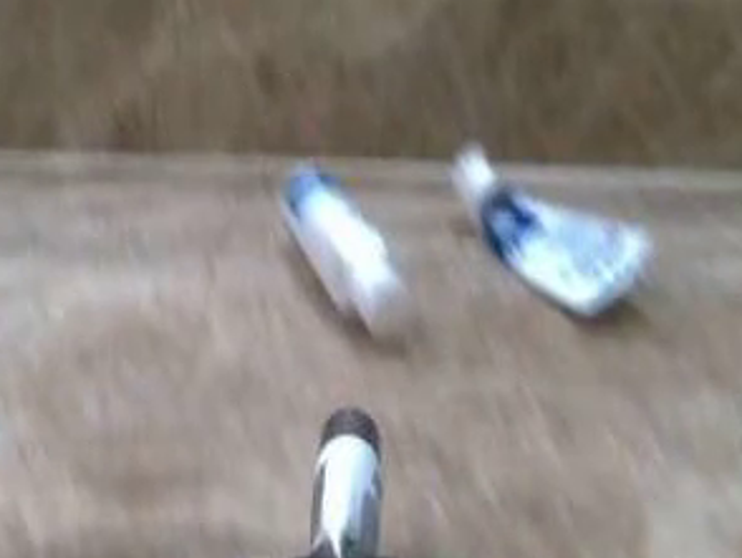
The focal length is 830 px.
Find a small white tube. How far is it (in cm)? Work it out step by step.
Position in the image: (344, 248)
Endpoints: (316, 270), (377, 234)
Apparent size = sqrt((377 - 316)^2 + (270 - 234)^2) = 71 px
Real size ≈ 4.1 cm
Depth = focal length * real size / apparent size = 830 * 4.1 / 71 = 47.9 cm
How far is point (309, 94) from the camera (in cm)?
65.4
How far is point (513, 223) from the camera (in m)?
0.524
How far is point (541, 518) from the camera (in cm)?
33.0
